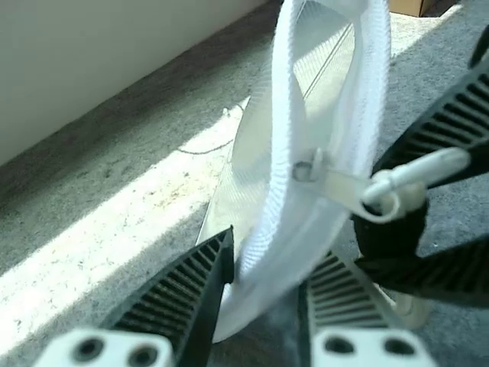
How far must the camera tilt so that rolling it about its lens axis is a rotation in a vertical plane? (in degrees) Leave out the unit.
48

